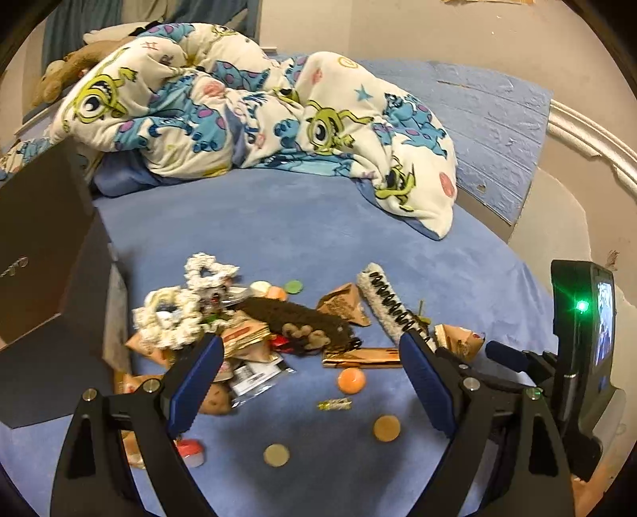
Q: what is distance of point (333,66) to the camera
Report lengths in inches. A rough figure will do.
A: approx. 20 inches
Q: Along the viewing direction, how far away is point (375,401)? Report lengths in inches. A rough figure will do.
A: approx. 8 inches
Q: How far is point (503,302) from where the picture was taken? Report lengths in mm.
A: approx. 271 millimetres
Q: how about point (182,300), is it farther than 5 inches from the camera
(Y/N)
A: Y
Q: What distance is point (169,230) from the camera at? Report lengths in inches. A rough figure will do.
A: approx. 15 inches
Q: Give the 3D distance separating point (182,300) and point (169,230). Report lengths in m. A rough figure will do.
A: approx. 0.25 metres
